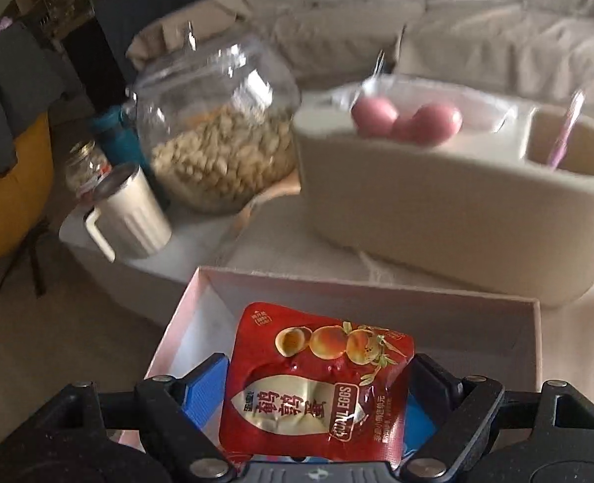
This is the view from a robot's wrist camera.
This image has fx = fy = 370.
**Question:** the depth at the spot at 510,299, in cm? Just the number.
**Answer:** 14.9

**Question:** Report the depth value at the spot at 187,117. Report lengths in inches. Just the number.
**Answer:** 20.4

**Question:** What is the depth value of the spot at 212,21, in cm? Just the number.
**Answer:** 166.1

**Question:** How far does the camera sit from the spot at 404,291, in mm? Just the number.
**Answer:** 171

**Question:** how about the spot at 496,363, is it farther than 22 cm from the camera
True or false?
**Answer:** False.

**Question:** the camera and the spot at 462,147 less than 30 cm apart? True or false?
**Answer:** True.

